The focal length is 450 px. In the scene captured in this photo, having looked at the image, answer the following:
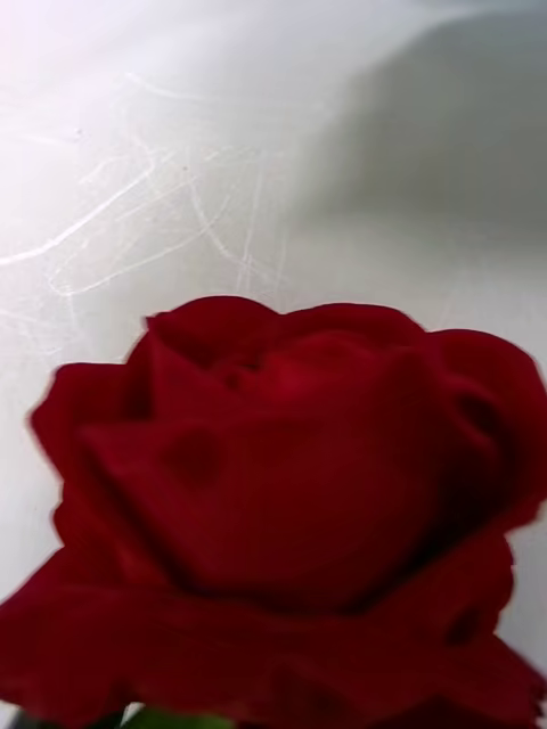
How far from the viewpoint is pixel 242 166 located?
0.112 m

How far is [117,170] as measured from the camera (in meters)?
0.113

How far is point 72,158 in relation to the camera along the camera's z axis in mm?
114

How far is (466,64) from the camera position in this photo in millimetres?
111

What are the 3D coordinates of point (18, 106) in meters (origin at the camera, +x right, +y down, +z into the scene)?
(-0.066, -0.068, 0.116)

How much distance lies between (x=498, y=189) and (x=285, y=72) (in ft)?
0.200

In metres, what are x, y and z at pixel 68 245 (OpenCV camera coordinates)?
(-0.051, -0.030, 0.112)

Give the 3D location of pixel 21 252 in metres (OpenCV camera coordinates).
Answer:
(-0.064, -0.029, 0.113)

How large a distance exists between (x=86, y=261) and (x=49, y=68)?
0.053 meters

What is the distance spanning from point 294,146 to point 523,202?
5.8cm

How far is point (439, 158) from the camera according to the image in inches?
4.30

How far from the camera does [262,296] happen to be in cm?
11.0

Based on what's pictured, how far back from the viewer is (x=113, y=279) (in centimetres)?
11.1

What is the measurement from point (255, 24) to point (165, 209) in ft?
0.176

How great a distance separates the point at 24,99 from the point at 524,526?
0.162m

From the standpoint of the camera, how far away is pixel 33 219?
11.3 cm

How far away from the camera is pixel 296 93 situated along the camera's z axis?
112mm
